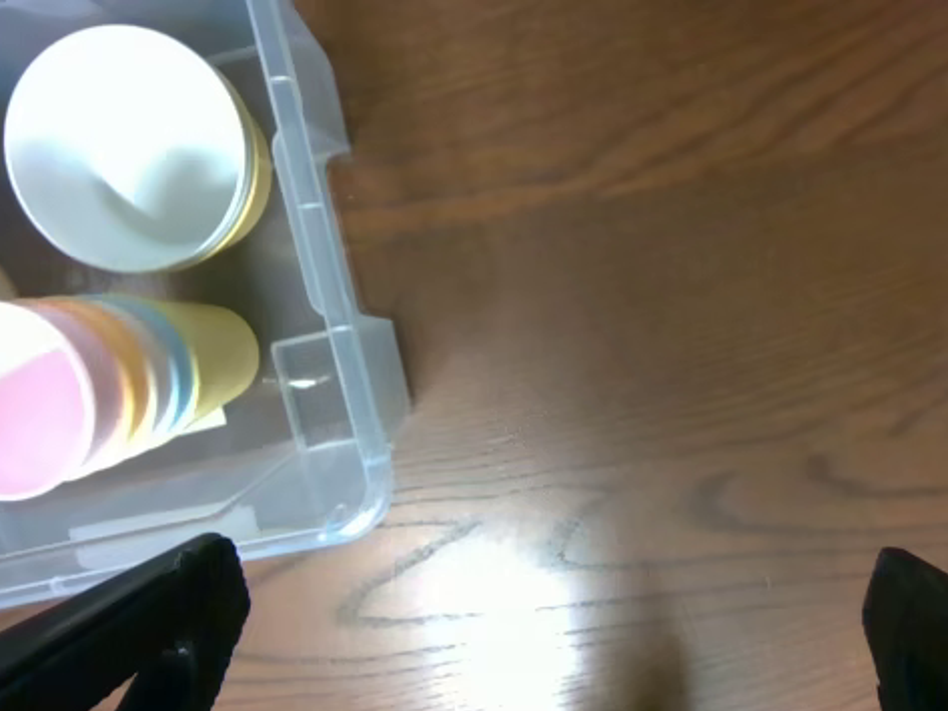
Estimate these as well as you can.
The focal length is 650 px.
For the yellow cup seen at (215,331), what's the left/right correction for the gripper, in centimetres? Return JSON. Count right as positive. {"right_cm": -17.2}
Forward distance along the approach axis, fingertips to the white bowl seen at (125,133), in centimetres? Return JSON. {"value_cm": 30.3}
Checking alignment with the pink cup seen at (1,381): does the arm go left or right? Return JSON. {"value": "left"}
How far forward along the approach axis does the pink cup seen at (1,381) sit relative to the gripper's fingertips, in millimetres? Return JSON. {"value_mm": 142}
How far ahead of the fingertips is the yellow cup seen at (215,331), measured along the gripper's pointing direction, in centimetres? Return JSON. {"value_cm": 23.8}
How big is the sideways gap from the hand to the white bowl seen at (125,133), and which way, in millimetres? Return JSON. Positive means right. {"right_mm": -235}
